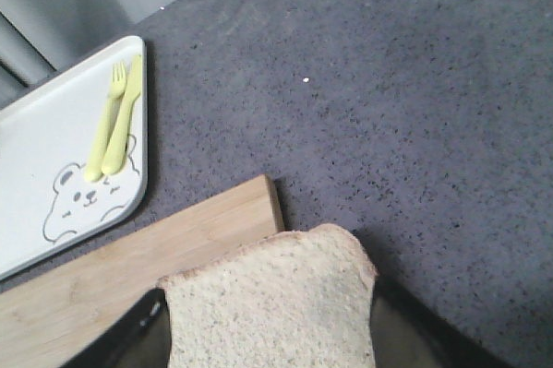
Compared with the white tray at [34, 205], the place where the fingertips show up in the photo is lower.
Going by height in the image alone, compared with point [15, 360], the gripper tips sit higher.
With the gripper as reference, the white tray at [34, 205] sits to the left.
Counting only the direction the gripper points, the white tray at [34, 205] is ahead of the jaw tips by 0.330 m.
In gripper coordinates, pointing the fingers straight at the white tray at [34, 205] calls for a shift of 0.239 m left and 0.104 m down.
